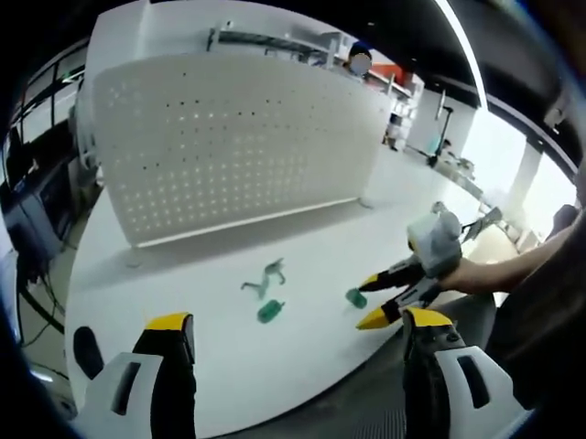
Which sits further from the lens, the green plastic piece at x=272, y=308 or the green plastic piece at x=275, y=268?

green plastic piece at x=275, y=268

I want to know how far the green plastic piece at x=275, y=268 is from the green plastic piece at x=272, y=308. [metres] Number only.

0.090

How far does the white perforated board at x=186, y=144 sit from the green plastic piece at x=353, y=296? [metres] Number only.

0.406

